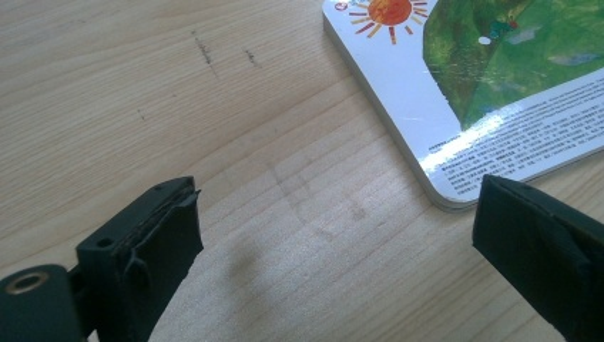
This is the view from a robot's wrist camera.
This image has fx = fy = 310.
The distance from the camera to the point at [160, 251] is 7.1 centimetres.
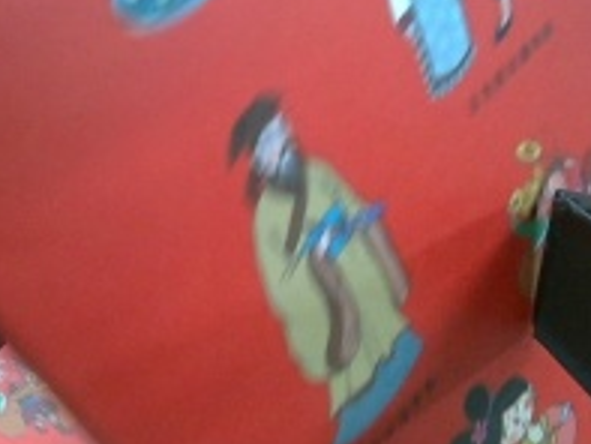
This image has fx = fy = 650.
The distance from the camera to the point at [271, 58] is 7.2 centimetres.
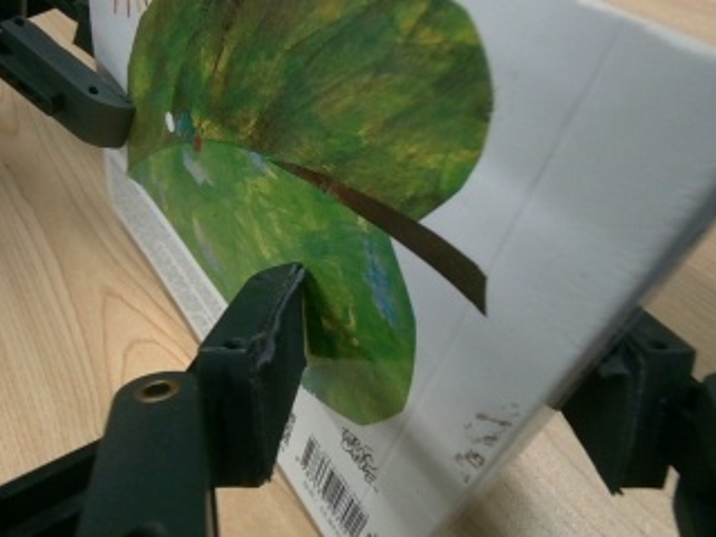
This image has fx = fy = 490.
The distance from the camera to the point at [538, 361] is 6.1 centimetres.
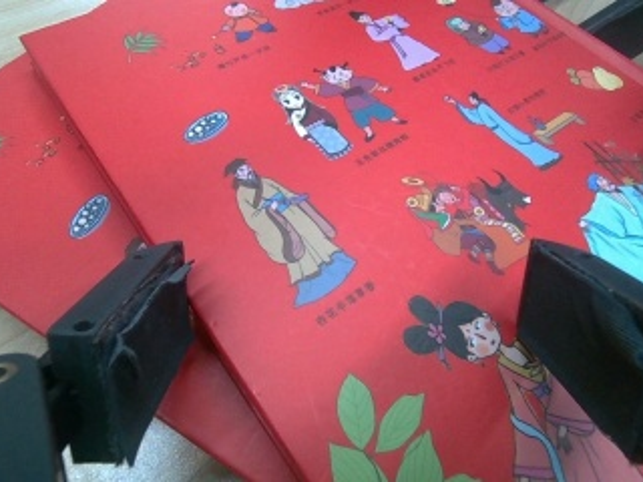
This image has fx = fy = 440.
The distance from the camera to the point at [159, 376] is 7.4 centimetres.
